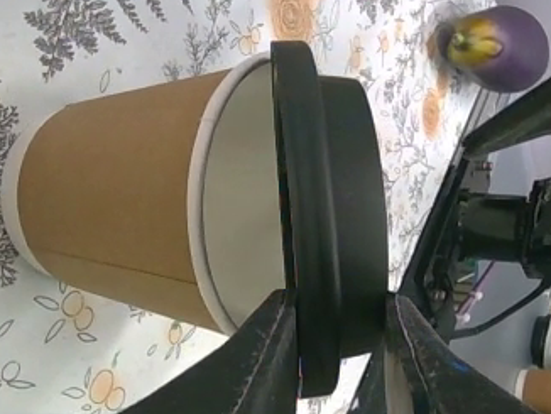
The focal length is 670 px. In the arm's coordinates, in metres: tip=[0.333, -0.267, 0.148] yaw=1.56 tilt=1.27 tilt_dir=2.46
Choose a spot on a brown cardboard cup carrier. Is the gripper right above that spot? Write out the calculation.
Brown cardboard cup carrier: at (141, 195)
Spot straight below the gripper: (188, 295)
Offset right in the picture ≈ -0.006 m
Offset up in the picture ≈ 0.026 m
Picture right, in the arm's axes = (cos(yaw), sin(yaw)) = (cos(1.56), sin(1.56)) = (0.011, 1.000)
Picture up, in the arm's axes = (-sin(yaw), cos(yaw)) = (-1.000, 0.011)
Move = offset right × picture right + offset up × picture up = -0.006 × (0.011, 1.000) + 0.026 × (-1.000, 0.011) = (-0.026, -0.006) m
New position = tip + move = (0.333, -0.267) + (-0.026, -0.006) = (0.307, -0.273) m
Distance to move = √((-0.026)² + (-0.006)²) = 0.027 m
Lined up (within 0.02 m)? 0.027 ≥ 0.02, so no
